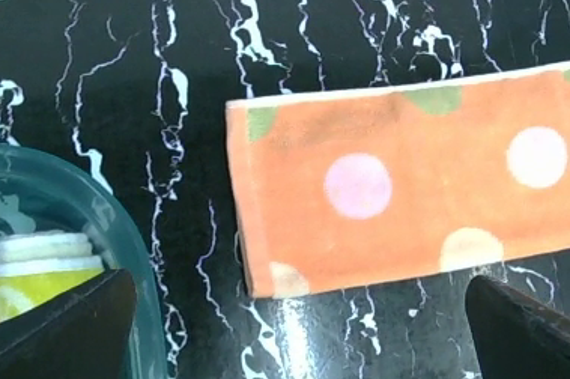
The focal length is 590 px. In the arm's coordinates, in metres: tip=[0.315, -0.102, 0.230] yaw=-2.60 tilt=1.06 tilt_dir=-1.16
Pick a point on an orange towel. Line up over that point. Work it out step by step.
Orange towel: pixel (390, 184)
Where the gripper would land: (220, 304)
Gap right in the picture: about 0.110 m
Gap up in the picture: about 0.081 m
Picture right, in the arm's axes = (cos(yaw), sin(yaw)) = (cos(-2.60), sin(-2.60)) = (-0.857, -0.516)
Picture up, in the arm's axes = (-sin(yaw), cos(yaw)) = (0.516, -0.857)
Move = gap right * picture right + gap up * picture up = 0.110 * (-0.857, -0.516) + 0.081 * (0.516, -0.857) = (-0.052, -0.126) m
Goal = tip + move = (0.315, -0.102) + (-0.052, -0.126) = (0.263, -0.228) m
Distance to move = sqrt((-0.052)^2 + (-0.126)^2) = 0.136 m
Lined up before moving (within 0.02 m)? 0.136 >= 0.02, so no
